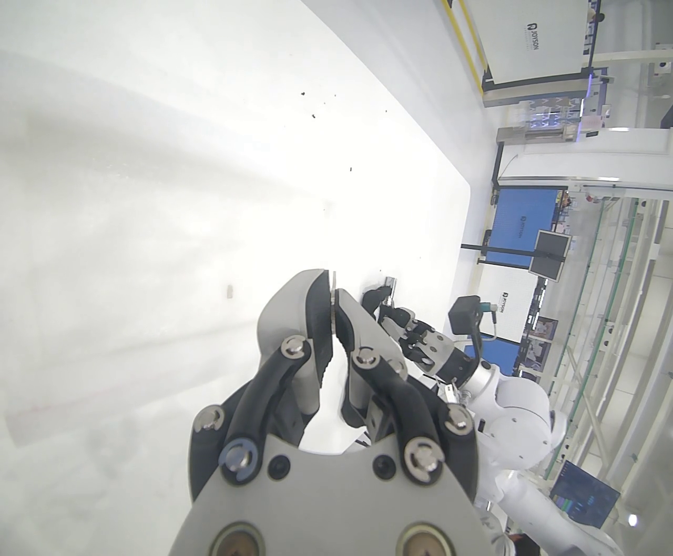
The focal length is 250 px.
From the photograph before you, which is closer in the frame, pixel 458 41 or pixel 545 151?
pixel 458 41

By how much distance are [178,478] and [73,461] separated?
0.091 m

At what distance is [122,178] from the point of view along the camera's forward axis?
13.5cm

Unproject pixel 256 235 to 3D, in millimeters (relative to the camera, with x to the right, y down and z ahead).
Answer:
(-64, -45, 211)

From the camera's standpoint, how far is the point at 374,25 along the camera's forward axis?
1.388 m

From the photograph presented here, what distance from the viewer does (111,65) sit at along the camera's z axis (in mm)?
123

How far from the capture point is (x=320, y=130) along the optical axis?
256 mm

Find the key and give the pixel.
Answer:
[333,280]

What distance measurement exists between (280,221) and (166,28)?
145mm

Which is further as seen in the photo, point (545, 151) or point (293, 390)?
point (545, 151)

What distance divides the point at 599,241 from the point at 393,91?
5007mm

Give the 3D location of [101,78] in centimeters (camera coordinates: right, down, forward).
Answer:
(-12.4, -11.3, 12.1)

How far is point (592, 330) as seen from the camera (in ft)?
13.823

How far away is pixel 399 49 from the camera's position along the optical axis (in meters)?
1.607

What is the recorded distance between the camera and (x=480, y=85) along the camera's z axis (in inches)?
115.33

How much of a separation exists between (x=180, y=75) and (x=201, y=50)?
0.084 ft

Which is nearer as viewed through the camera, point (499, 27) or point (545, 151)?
point (499, 27)

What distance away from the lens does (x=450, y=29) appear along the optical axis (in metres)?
2.091

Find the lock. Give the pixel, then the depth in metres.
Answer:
(389,286), 0.436 metres
